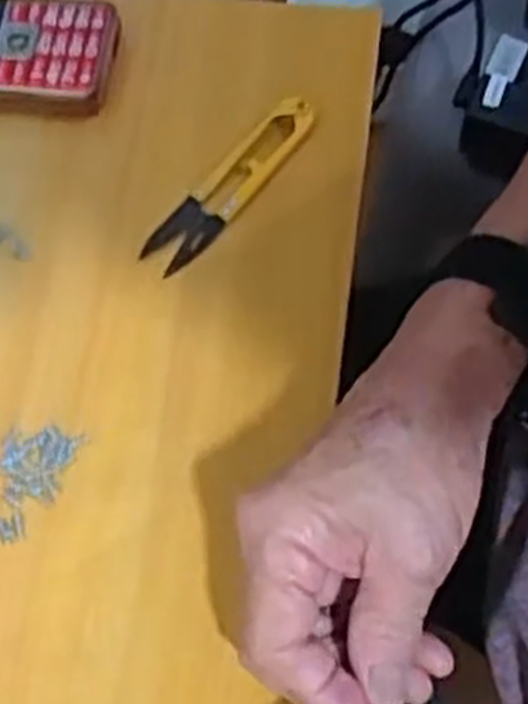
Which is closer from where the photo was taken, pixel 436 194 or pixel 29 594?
pixel 29 594

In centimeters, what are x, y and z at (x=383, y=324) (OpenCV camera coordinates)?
(6.4, -1.4, 57.3)

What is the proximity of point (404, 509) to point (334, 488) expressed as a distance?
24mm

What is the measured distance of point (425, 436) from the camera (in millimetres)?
357

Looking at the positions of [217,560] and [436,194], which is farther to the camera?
[436,194]

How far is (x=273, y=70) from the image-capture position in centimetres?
53.1

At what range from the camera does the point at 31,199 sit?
52.0cm

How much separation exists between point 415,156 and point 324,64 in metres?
0.29

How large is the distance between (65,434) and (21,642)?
0.09 m

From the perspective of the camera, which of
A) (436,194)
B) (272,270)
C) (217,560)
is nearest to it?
(217,560)

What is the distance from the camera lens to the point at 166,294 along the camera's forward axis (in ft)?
1.62

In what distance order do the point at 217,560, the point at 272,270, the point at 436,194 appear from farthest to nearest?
1. the point at 436,194
2. the point at 272,270
3. the point at 217,560

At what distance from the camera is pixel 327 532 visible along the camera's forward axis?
352 millimetres

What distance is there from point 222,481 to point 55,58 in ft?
0.73

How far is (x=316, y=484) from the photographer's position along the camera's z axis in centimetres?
35.4

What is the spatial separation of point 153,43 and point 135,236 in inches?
3.97

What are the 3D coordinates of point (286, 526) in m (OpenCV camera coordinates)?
(0.007, 0.058, 0.352)

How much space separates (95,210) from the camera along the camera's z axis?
51.2 centimetres

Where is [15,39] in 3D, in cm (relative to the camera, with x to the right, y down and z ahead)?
(-11.8, -14.9, 53.8)

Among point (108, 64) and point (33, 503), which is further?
point (108, 64)

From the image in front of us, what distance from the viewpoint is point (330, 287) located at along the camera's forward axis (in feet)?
1.60

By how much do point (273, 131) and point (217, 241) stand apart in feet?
0.20

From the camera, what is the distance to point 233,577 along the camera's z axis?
1.419 feet
